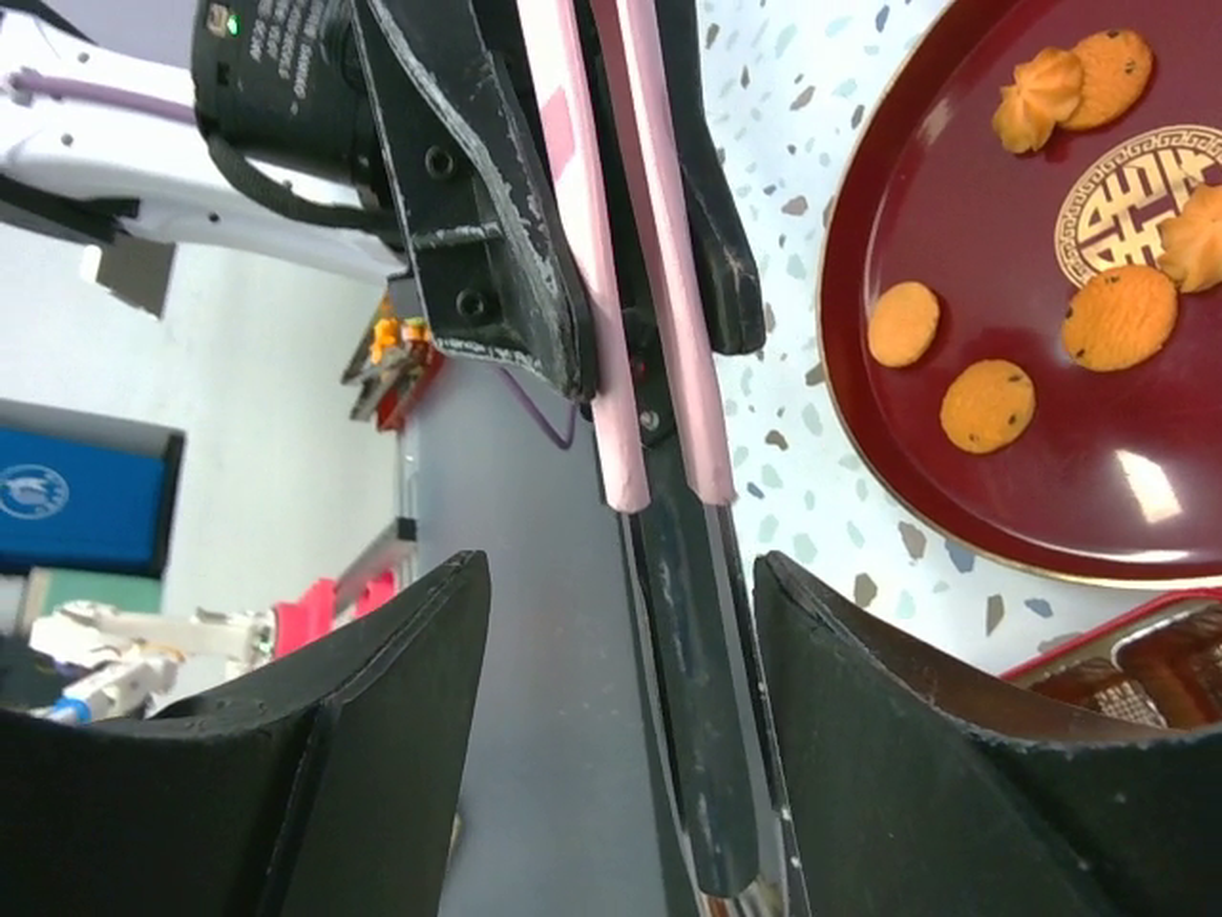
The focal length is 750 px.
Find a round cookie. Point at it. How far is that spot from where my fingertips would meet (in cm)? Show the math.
Where the fingertips would meet: at (619, 560), depth ≈ 14.9 cm
Round cookie: at (990, 400), depth ≈ 33.4 cm
Forward = object depth − fingertip depth = 33.4 − 14.9 = 18.5 cm
Right of the fingertips ≈ 16.4 cm
Down from the fingertips ≈ -4.9 cm
Straight-line distance = √(forward² + right² + down²) = √(18.5² + 16.4² + (-4.9)²) = 25.2 cm
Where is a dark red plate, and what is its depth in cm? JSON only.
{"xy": [1104, 495], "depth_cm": 29.5}
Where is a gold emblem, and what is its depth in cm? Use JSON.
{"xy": [1138, 186], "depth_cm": 30.2}
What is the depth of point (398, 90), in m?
0.152
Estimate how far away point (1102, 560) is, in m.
0.289
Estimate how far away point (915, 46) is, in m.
0.377
